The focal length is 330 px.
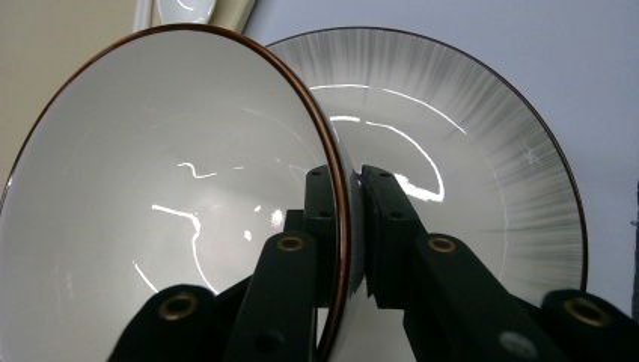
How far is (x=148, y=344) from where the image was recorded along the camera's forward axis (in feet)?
0.17

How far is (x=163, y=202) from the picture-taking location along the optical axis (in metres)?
0.20

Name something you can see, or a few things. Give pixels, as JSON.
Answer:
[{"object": "plate", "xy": [483, 136]}, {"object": "bowl", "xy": [174, 174]}]

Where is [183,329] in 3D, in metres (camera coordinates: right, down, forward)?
(-0.022, 0.024, 0.052)

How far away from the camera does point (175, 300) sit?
58 millimetres

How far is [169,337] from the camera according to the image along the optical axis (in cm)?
5.1

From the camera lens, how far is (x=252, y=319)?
0.170 feet

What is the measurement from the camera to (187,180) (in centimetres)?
20.2

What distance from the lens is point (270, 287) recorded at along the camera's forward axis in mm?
59

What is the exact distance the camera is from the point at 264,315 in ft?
0.17

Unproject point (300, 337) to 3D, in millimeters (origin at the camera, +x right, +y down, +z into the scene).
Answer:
(-3, 25, 52)
